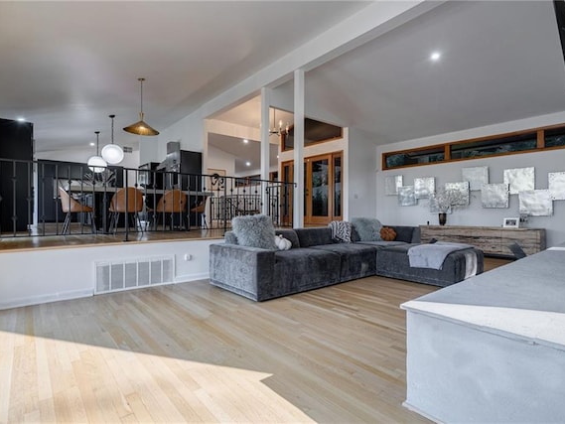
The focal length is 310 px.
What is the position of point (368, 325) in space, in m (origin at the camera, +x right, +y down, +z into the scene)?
(0.73, 0.96, 2.56)

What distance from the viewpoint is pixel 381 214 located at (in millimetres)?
8686

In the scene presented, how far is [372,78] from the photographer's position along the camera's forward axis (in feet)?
18.9

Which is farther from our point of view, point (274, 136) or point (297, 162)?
point (274, 136)

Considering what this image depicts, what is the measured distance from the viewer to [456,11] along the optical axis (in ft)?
12.7

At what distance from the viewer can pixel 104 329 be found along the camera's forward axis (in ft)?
8.29

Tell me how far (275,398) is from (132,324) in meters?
1.62

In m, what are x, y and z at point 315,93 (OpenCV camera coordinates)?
(0.71, -2.55, 6.58)

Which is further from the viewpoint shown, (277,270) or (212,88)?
(212,88)

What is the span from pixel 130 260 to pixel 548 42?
6439 millimetres

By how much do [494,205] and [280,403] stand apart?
695 cm

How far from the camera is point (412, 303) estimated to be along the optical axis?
146cm

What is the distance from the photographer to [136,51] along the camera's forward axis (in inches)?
188

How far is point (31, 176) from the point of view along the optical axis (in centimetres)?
546

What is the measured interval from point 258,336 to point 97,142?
10592 mm

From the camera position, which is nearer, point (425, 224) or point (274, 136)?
point (425, 224)

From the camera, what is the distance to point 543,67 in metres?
4.74

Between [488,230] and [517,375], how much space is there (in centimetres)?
607

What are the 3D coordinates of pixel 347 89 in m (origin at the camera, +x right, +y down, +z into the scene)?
(1.35, -2.54, 6.33)

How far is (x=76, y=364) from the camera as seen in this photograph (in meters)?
1.94

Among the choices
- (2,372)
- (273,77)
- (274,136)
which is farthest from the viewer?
(274,136)

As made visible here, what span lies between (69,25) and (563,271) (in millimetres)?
5836

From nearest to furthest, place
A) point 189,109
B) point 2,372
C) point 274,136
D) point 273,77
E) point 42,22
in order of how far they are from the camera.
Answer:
point 2,372 < point 42,22 < point 273,77 < point 189,109 < point 274,136
